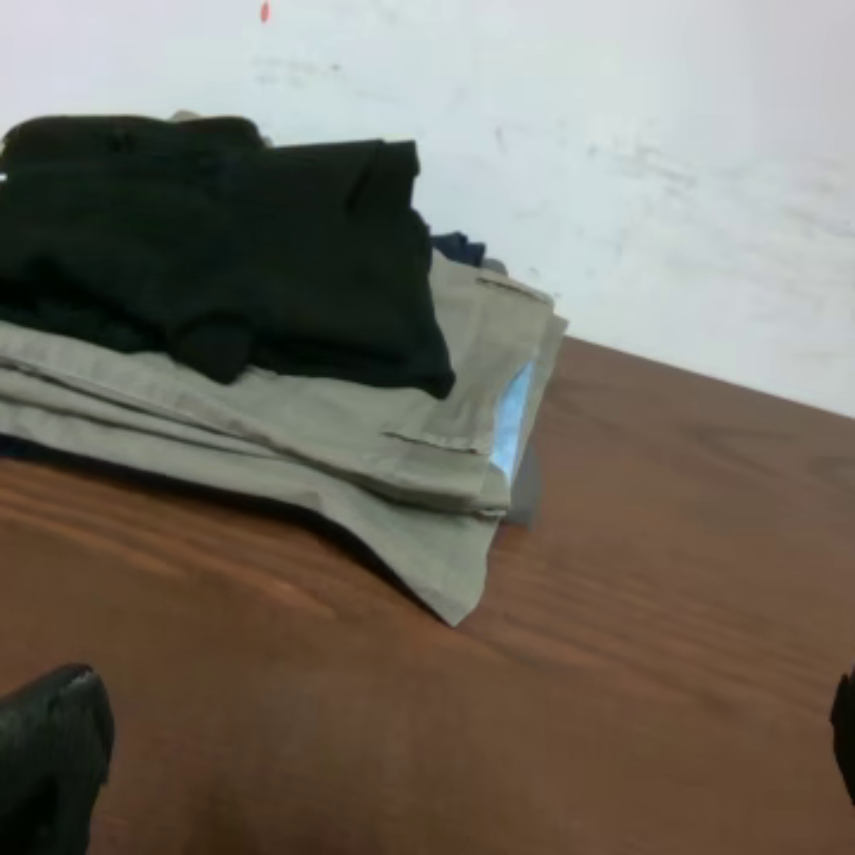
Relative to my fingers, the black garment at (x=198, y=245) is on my left.
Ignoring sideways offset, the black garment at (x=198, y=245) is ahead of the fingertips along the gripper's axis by 26 cm.
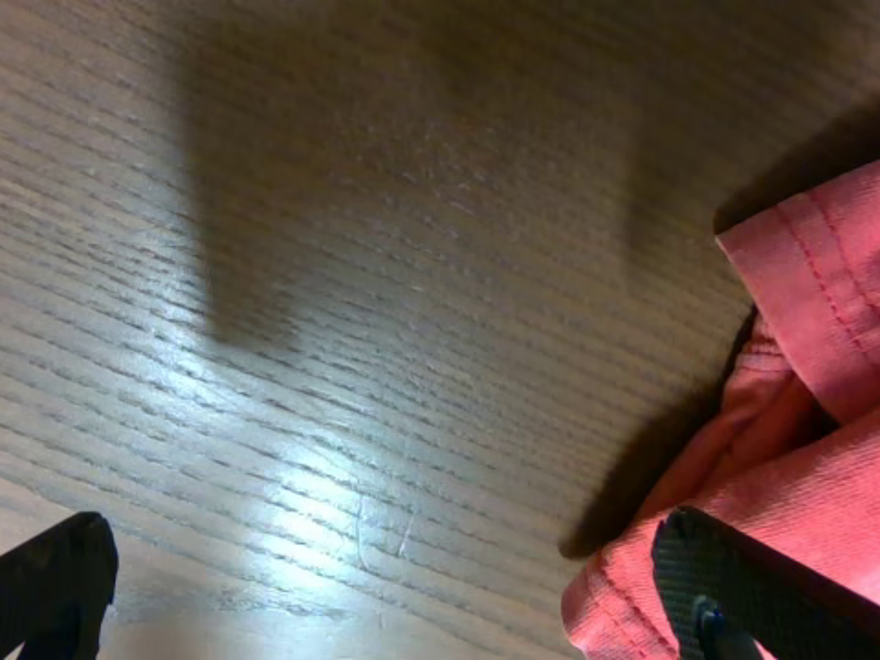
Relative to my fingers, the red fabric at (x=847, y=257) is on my right.
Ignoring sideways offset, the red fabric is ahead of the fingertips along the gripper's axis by 4 cm.
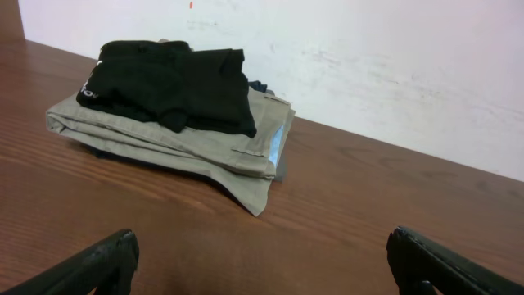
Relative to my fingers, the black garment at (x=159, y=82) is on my left.
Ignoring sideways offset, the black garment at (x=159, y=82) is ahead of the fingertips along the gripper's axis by 26 cm.
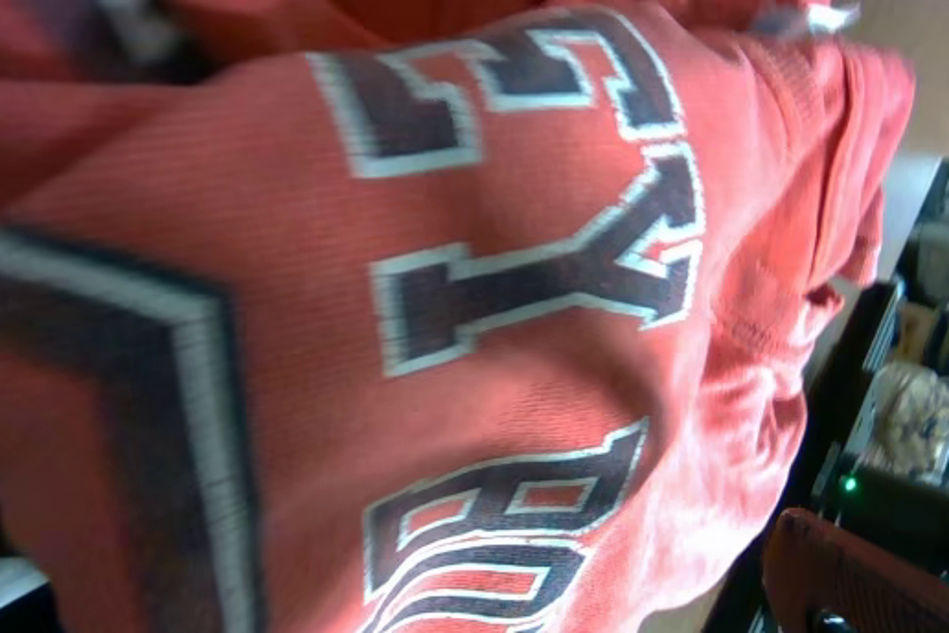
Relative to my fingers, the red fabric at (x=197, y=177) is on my left.
